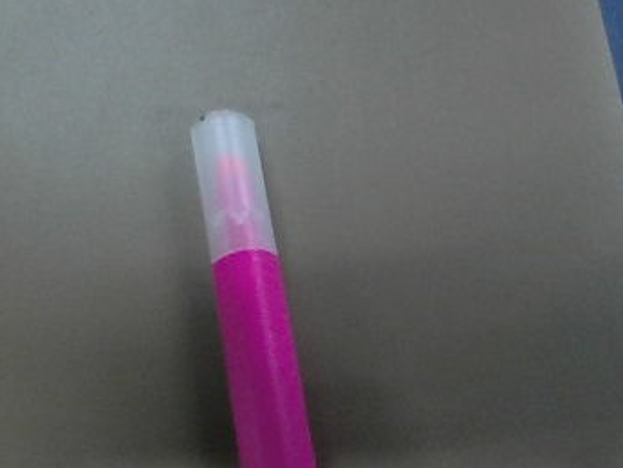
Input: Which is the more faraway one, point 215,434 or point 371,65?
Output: point 371,65
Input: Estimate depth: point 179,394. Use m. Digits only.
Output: 0.188
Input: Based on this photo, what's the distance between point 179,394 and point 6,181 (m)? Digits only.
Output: 0.068
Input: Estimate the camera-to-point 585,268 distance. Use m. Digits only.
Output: 0.198
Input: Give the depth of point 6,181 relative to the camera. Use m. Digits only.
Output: 0.205
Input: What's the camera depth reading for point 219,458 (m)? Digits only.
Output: 0.183
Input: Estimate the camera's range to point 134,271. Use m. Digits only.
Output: 0.198
